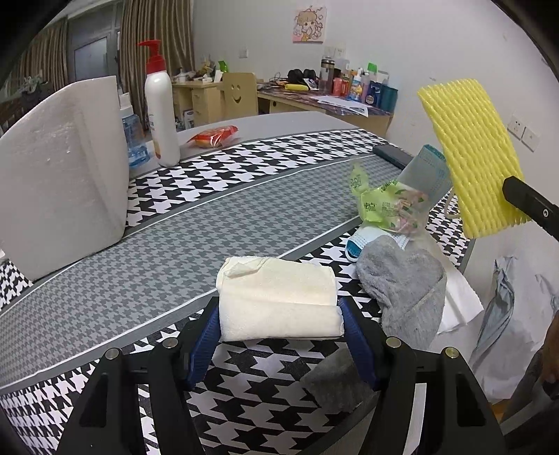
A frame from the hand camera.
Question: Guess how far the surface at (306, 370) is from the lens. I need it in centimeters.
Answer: 11.8 centimeters

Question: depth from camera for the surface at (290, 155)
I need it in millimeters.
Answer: 313 millimeters

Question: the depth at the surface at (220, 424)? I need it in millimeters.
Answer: 89 millimeters

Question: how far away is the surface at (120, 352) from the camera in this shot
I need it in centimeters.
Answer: 5.9 centimeters

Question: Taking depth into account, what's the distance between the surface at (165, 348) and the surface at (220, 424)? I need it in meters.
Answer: 0.069 meters

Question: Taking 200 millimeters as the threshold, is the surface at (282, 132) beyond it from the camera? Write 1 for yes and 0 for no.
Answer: 1

